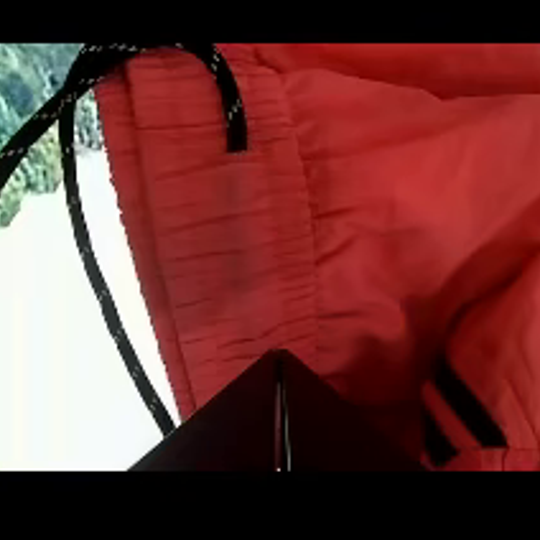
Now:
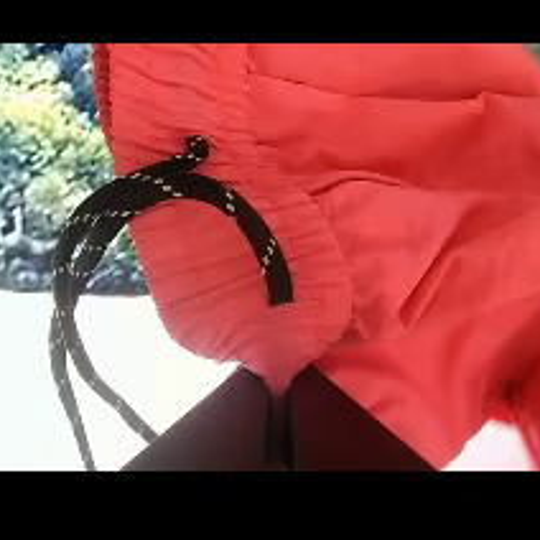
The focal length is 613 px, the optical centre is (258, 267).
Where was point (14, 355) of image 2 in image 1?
out of view
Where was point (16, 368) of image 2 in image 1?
out of view
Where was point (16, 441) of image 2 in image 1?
out of view
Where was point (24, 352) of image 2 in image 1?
out of view
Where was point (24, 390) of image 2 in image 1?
out of view
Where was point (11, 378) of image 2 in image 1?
out of view
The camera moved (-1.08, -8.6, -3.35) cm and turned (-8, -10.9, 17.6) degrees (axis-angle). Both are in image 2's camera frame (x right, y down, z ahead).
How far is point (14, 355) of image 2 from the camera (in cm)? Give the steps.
Same point in image 1: out of view, so can't triangulate
Depth ≈ 20.9 cm
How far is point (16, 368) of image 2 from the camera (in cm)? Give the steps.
Same point in image 1: out of view, so can't triangulate
Depth ≈ 20.9 cm
